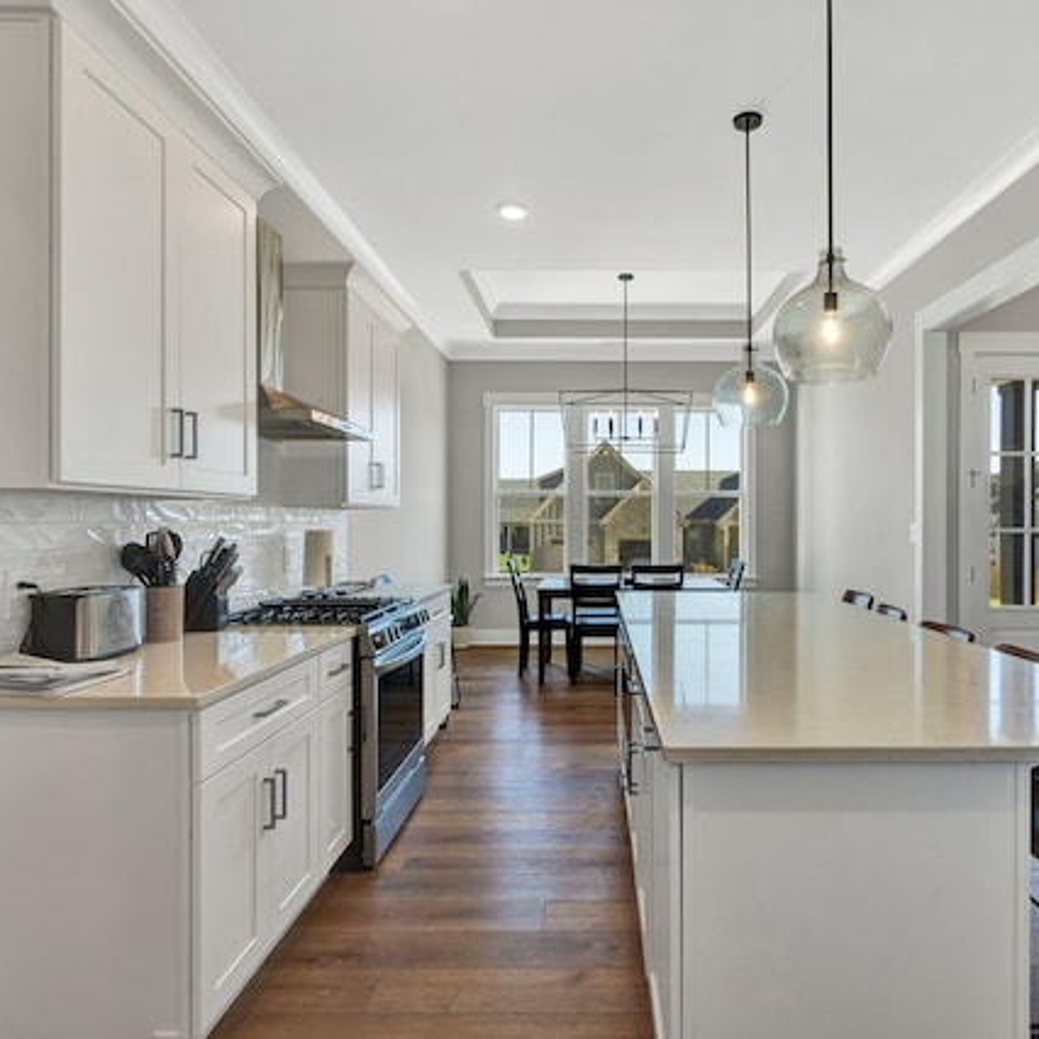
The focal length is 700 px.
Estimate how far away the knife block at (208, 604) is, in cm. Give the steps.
Endpoints: (202, 568), (202, 632)
Physical span: about 22.5 cm
Span in the image = 632 - 568 = 64 px
Distance = focal length * physical span / span in the image = 700 * 22.5 / 64 = 246.1 cm
